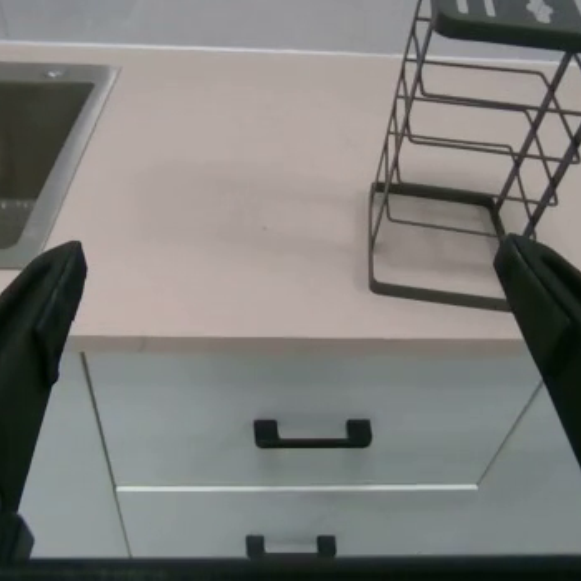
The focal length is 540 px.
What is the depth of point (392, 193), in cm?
50.5
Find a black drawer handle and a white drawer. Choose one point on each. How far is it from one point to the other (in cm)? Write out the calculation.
Black drawer handle: at (359, 425), depth ≈ 45.8 cm
White drawer: at (181, 404), depth ≈ 42.8 cm
Offset in the image plane ≈ 14.9 cm
Depth offset = 45.8 - 42.8 = 3.0 cm
Total distance = √(offset in the image plane² + depth offset²) = √(14.9² + 3.0²) = 15.2 cm
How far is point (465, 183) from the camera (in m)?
0.532
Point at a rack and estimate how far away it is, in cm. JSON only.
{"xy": [576, 19], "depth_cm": 29.2}
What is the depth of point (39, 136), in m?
0.690
